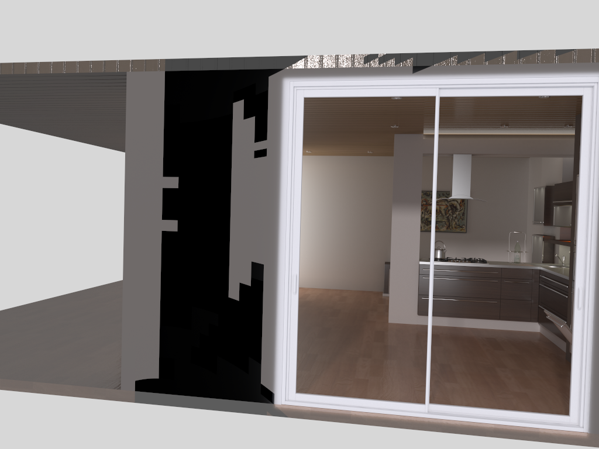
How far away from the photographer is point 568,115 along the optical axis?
5700mm

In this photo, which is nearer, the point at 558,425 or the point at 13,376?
the point at 558,425

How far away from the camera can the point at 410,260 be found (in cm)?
738

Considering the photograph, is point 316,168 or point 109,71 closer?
point 109,71

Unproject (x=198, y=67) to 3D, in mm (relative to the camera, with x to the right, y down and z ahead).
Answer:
(-832, -1287, 4252)

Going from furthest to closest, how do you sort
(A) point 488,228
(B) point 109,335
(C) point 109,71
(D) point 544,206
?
(A) point 488,228 > (D) point 544,206 > (B) point 109,335 > (C) point 109,71

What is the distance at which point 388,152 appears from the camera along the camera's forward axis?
960cm

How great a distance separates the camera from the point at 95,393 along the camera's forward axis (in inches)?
176

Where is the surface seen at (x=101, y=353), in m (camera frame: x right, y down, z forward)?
(-2.10, 1.37, 5.51)

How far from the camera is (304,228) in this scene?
10.6 metres

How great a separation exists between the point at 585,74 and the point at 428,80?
111 cm

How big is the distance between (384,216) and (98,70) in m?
6.92

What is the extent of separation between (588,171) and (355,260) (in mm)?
6794

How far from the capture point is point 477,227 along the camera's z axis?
32.9 ft

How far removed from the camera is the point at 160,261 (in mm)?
4344

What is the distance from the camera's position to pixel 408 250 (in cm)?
738

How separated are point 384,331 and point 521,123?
3.13m

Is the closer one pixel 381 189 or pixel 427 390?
pixel 427 390

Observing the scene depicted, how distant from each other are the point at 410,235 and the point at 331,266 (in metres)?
3.37

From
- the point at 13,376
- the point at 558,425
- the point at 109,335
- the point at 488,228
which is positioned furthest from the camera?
the point at 488,228

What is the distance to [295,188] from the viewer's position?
164 inches

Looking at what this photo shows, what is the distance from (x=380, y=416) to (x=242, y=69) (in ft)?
9.75

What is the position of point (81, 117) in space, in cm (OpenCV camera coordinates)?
(-283, -138, 673)
